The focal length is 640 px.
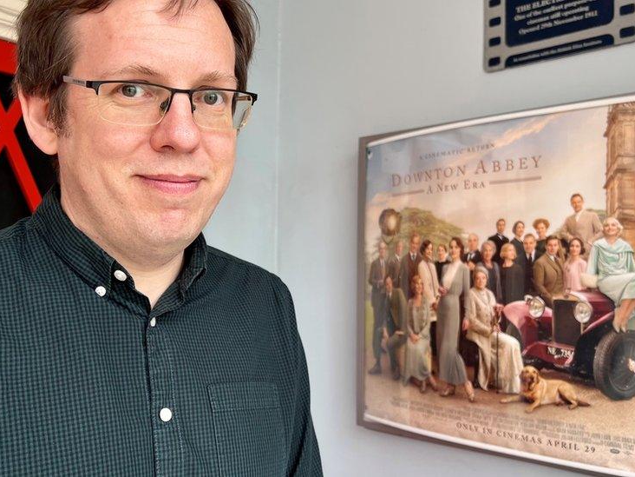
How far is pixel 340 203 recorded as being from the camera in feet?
5.78

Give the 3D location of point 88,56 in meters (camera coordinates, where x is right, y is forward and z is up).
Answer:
(-0.27, 0.76, 0.22)

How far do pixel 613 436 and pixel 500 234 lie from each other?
1.43 ft

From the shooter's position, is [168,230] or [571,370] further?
[571,370]

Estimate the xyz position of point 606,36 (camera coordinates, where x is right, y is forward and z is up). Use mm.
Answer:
(567, 1284, 395)

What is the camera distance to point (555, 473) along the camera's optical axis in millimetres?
1304

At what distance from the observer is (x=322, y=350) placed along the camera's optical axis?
179 cm

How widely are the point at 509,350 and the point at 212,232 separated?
89cm

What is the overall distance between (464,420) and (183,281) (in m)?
0.80

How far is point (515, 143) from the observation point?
4.38 ft

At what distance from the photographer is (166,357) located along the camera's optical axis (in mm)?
814

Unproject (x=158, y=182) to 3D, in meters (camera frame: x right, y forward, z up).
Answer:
(-0.19, 0.74, 0.07)

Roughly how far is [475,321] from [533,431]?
24 centimetres

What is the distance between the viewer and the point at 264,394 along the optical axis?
0.92 metres

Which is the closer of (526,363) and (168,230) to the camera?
(168,230)

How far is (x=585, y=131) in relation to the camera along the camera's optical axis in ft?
4.08

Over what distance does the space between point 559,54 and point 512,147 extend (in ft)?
0.71

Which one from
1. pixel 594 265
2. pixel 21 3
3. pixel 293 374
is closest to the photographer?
pixel 293 374

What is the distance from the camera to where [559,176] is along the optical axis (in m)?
1.28

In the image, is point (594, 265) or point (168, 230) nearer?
point (168, 230)

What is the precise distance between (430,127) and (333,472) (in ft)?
3.08

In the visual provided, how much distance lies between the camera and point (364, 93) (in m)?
1.71

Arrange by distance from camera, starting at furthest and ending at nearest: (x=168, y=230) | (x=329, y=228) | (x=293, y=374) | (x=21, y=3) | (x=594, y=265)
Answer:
(x=329, y=228) → (x=21, y=3) → (x=594, y=265) → (x=293, y=374) → (x=168, y=230)
